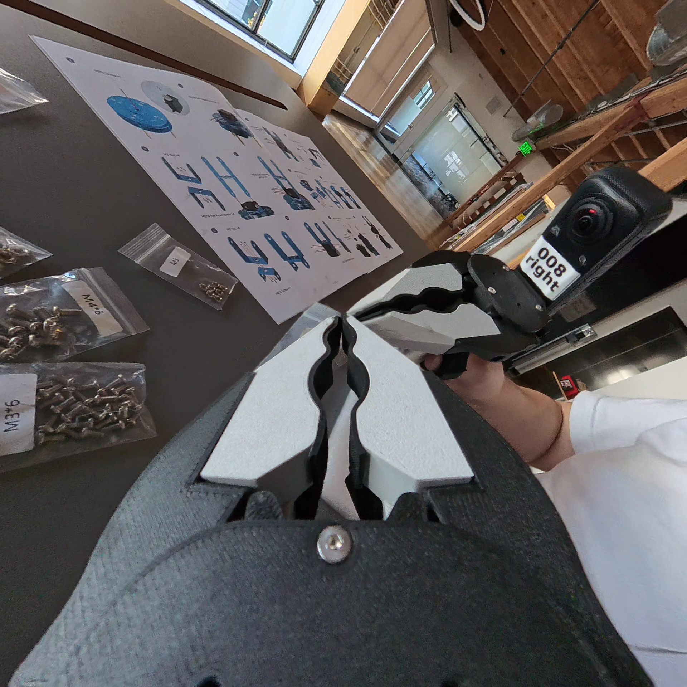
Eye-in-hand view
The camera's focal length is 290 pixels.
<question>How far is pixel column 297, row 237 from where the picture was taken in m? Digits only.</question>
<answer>0.309</answer>
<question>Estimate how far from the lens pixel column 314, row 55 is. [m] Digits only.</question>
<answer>4.911</answer>
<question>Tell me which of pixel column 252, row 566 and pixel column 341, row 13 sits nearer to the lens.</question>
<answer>pixel column 252, row 566</answer>
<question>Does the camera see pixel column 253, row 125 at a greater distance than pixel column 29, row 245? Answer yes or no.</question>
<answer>Yes</answer>
